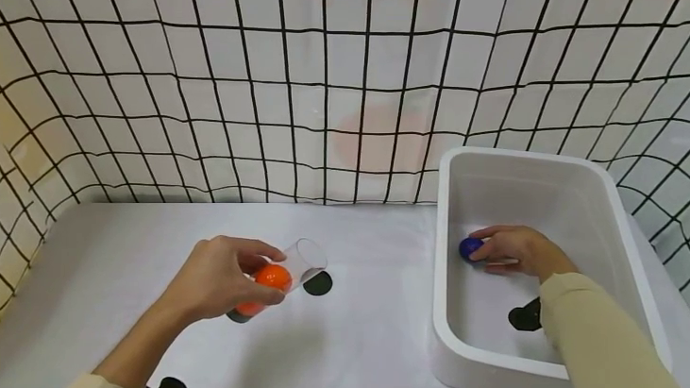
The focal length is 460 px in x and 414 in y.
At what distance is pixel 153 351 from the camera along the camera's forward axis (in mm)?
386

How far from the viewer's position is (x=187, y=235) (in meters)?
0.771

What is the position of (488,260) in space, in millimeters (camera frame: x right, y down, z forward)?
(222, 113, 726)

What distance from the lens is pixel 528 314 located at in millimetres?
557

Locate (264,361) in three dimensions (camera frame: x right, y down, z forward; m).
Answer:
(-0.109, 0.252, 0.633)

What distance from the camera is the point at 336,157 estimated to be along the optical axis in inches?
27.97

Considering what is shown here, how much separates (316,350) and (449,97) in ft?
1.393

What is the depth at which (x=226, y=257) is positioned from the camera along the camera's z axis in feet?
1.498

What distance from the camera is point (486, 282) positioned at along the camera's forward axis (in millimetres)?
714

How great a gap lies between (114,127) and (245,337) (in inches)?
16.10

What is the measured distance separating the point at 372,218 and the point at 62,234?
1.733 feet

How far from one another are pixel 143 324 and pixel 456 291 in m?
0.454

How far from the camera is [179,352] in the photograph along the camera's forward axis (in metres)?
0.647

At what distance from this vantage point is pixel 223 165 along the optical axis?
0.755 metres

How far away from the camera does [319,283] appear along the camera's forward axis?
69.6 centimetres

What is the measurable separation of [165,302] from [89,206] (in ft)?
1.687

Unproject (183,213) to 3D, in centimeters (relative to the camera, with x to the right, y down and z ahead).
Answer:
(-29.2, 3.9, 81.6)
